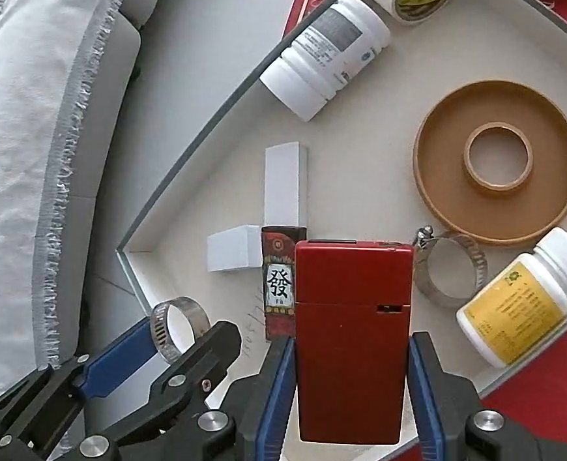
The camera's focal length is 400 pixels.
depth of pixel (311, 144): 23.4 cm
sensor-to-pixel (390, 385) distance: 11.3 cm
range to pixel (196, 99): 89.8 cm
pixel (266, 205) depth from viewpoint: 23.4 cm
